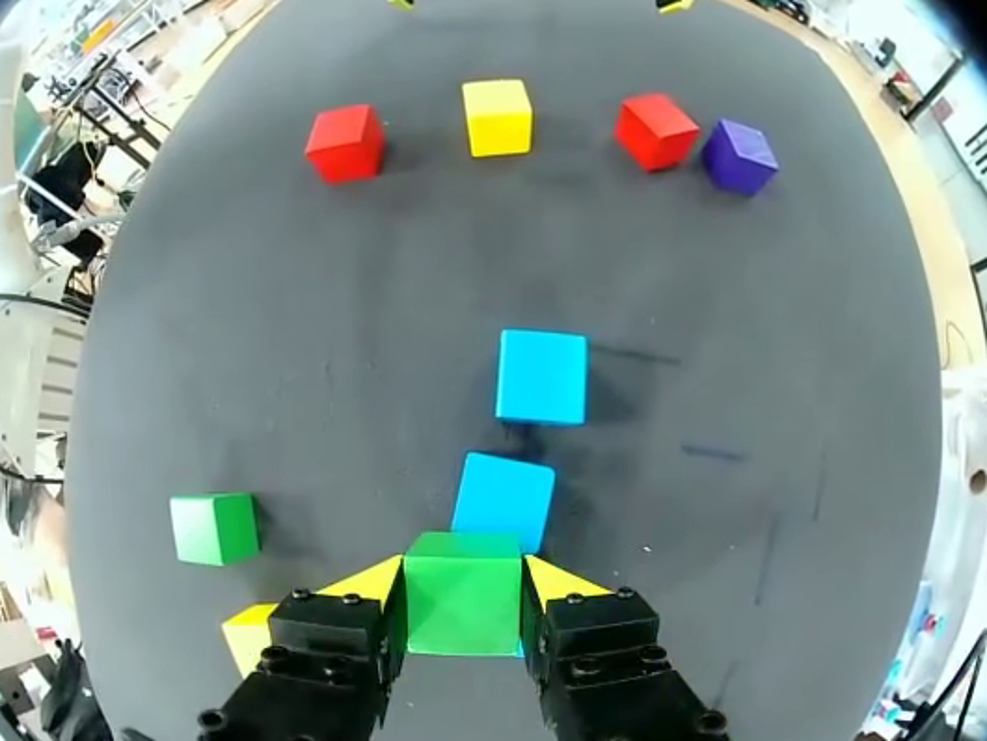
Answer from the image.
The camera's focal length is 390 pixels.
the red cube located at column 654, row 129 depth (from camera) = 13.6cm
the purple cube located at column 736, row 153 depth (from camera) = 13.2cm
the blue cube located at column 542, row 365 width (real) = 2.9cm
